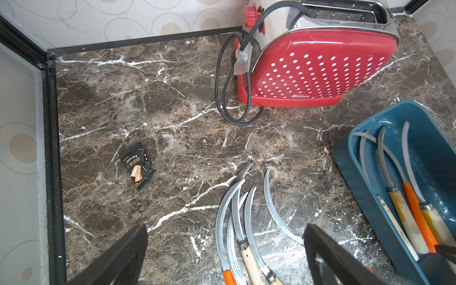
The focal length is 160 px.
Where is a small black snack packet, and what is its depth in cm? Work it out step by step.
Pixel: (135, 159)
Endpoints: (129, 149), (147, 181)
Size in pixels = sqrt((147 - 129)^2 + (181 - 149)^2) = 37 px
Actual size ≈ 7.6 cm
Depth = focal length * actual size / size in pixels = 160 * 7.6 / 37 = 32.9 cm
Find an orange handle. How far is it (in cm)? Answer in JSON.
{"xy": [412, 197], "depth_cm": 38.5}
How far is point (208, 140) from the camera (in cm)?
37.3
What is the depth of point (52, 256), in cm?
31.9
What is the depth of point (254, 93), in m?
0.359
